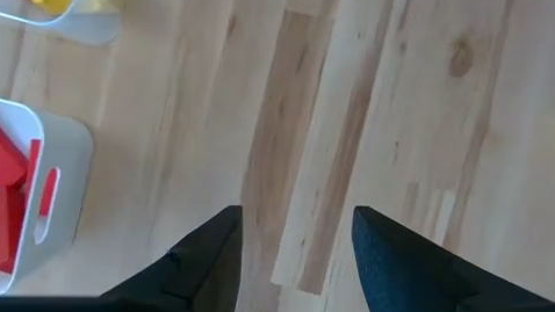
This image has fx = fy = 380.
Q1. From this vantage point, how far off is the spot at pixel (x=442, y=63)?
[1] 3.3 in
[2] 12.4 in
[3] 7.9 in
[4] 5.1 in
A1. [2]

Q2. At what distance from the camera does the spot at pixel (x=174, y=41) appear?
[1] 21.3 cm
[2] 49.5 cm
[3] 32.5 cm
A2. [3]

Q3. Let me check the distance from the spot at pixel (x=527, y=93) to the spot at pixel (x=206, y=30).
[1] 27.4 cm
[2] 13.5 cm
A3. [1]

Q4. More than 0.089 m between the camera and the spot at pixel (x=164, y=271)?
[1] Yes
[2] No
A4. [2]

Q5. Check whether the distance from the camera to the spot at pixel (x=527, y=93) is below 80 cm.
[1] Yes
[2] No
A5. [1]

